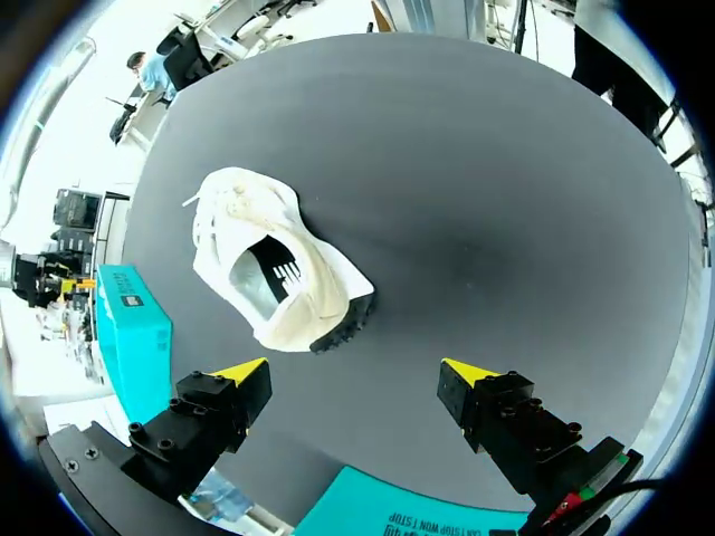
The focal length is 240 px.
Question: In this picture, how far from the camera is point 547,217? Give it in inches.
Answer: 7.2in

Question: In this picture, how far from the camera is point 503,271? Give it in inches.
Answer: 7.9in

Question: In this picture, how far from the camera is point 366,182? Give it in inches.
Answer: 9.8in

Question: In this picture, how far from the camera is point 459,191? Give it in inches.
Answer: 8.5in

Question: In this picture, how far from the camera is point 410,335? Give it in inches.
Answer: 9.0in

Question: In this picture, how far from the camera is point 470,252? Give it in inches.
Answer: 8.3in

